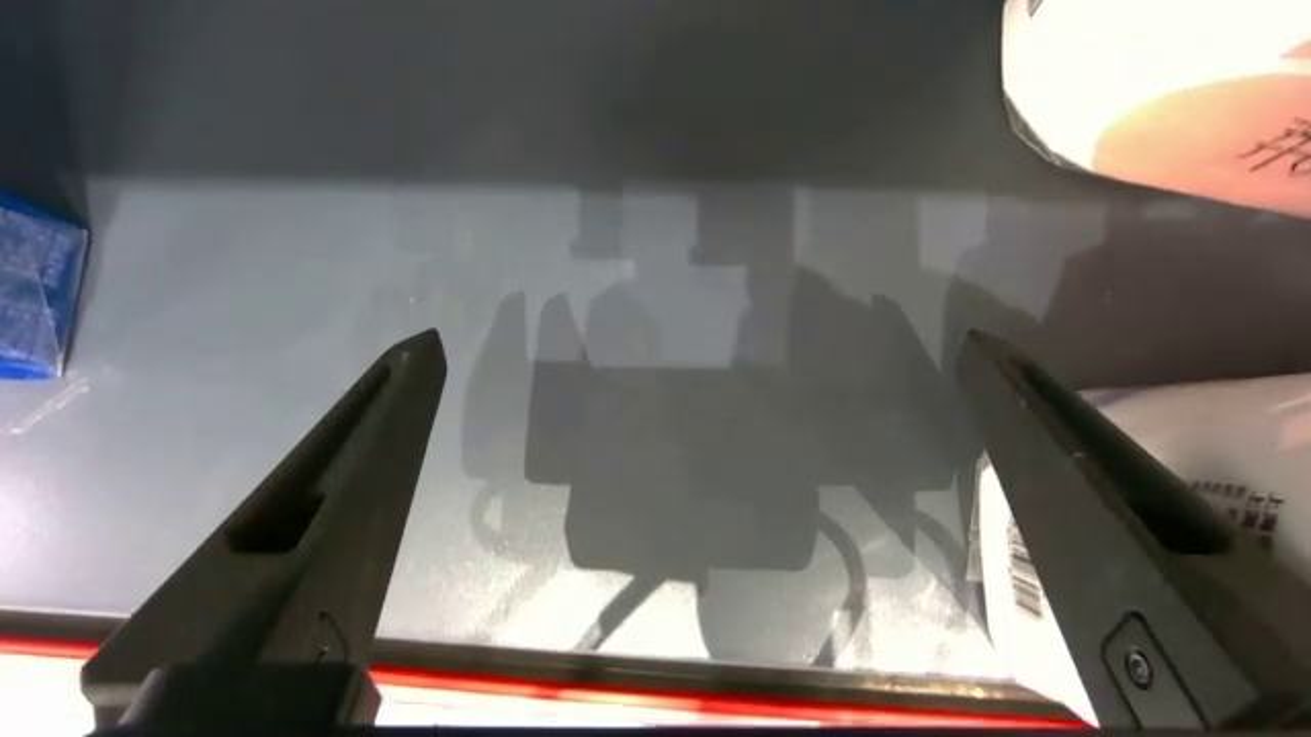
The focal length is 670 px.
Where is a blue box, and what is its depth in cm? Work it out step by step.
Pixel: (44, 242)
Edges: (45, 213), (45, 377)
Size in the image = 377 - 213 = 164 px
Actual size ≈ 4.8 cm
Depth = focal length × actual size / size in the image = 670 × 4.8 / 164 = 19.6 cm
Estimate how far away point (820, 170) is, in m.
0.196
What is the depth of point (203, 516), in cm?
18.9
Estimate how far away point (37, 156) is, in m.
0.213
